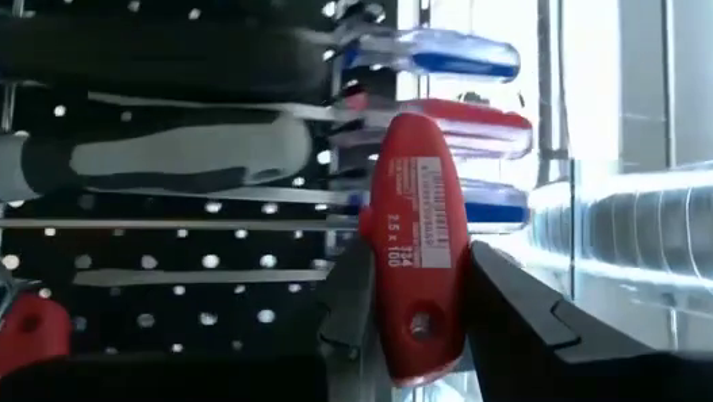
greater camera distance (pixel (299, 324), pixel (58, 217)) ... pixel (58, 217)
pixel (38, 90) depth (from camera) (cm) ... 18
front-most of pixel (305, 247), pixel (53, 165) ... pixel (53, 165)
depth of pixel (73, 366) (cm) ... 4
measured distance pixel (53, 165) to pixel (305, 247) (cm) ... 10
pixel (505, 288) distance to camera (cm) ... 8
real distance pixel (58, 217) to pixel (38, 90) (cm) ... 5
